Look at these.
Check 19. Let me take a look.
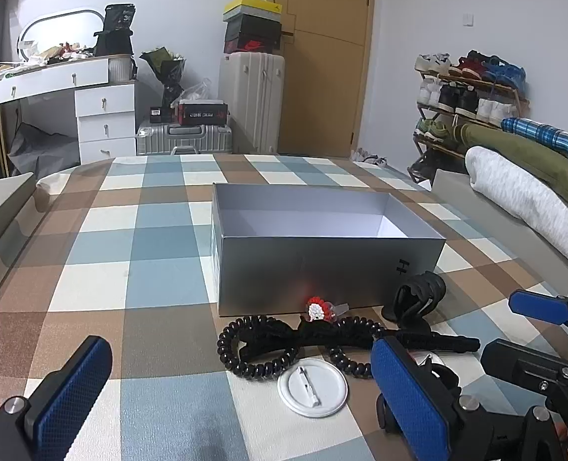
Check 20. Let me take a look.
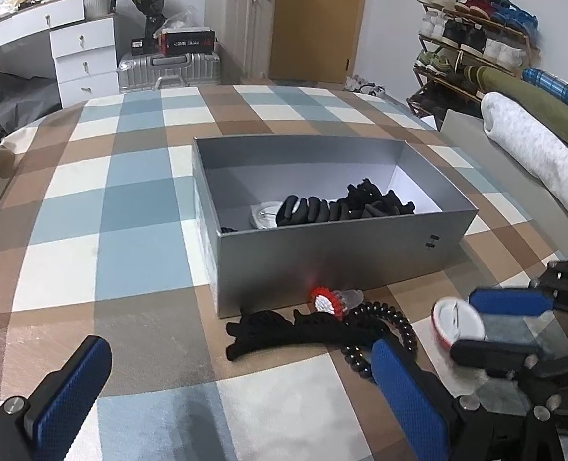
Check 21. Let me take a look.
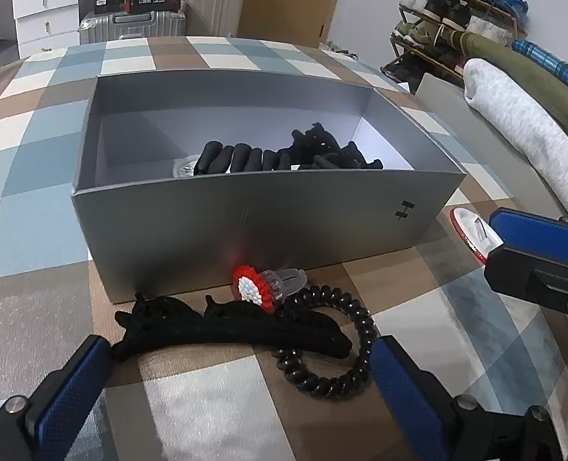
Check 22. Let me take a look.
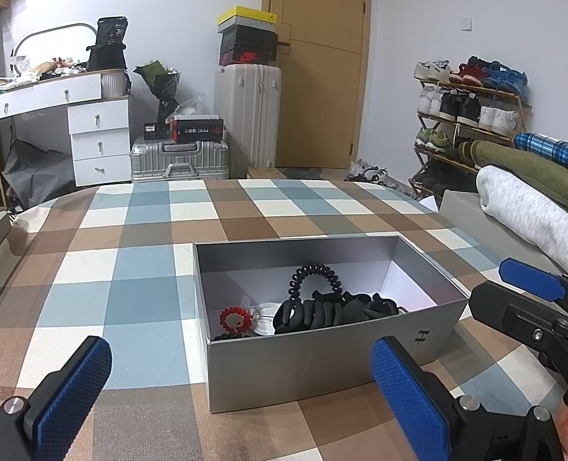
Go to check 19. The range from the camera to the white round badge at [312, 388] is 16.3 centimeters.
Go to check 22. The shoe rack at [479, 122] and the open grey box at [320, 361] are 152.5 centimeters apart.
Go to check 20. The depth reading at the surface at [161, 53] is 116.2 centimeters.
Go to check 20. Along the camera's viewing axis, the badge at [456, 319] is 16.1 centimeters out.
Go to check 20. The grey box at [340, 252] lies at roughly 15.9 centimeters from the camera.
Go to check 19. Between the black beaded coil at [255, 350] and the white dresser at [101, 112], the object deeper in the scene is the white dresser.
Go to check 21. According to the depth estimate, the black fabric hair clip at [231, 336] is 10.9 centimeters from the camera.
